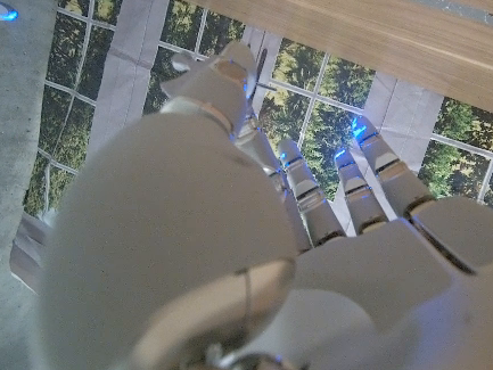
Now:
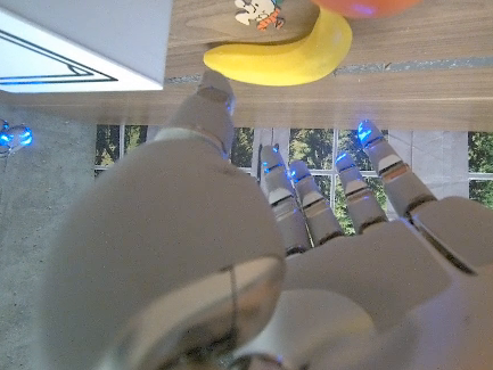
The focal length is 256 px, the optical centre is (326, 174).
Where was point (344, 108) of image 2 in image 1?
[341, 29]
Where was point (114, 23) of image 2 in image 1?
out of view
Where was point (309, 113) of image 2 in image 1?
[306, 23]
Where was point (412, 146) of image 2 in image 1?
[393, 93]
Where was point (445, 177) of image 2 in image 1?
[412, 130]
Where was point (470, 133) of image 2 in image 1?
[446, 98]
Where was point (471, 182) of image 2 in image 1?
[431, 142]
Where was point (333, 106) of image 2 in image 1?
[330, 21]
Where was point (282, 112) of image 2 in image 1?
[280, 12]
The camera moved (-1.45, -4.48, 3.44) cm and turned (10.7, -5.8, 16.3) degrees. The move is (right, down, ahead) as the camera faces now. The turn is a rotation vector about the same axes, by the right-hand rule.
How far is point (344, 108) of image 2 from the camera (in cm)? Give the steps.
Same point in image 1: (341, 29)
Lens distortion: small, but non-square pixels can throw off triangulation
Estimated depth ≈ 42.5 cm
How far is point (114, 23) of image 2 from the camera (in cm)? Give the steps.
Same point in image 1: out of view, so can't triangulate
Estimated depth ≈ 13.5 cm
